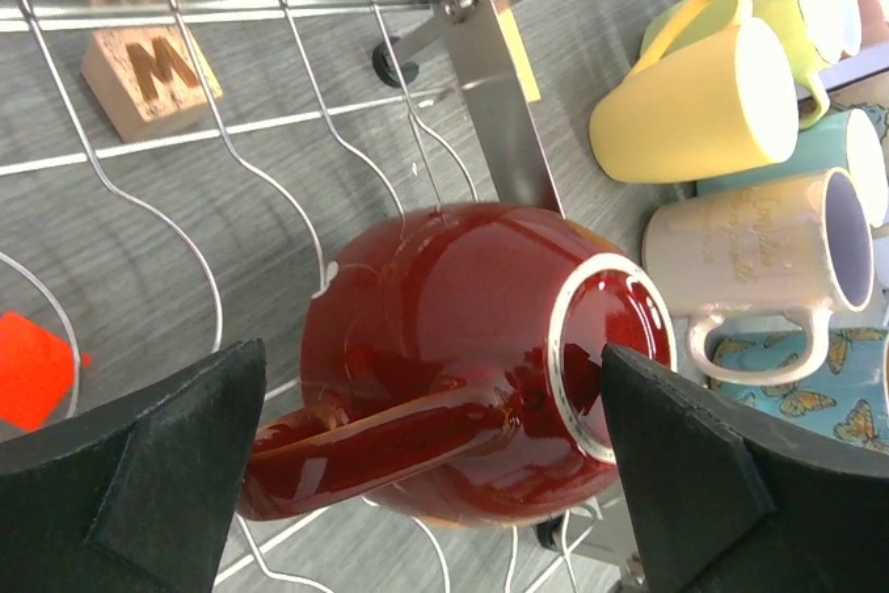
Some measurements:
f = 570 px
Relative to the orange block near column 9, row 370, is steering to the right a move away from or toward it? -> Away from
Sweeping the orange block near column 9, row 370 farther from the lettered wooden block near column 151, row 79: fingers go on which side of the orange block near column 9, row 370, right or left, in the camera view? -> Right
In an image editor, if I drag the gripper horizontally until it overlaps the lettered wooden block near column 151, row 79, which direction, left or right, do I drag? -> Left
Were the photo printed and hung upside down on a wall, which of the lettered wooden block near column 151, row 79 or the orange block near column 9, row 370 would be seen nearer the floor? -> The lettered wooden block
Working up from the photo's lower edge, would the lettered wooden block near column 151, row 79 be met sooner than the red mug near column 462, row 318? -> No
